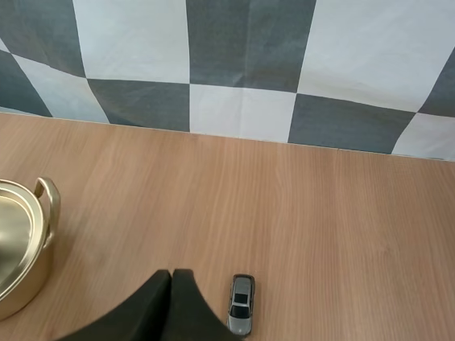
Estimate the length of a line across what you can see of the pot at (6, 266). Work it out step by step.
True size ≈ 15.6 cm
Edges: (4, 179), (4, 318)
Apparent size = 318 - 179 = 139 px
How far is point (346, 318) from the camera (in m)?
0.338
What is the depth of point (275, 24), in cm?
37.8
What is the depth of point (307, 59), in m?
0.397
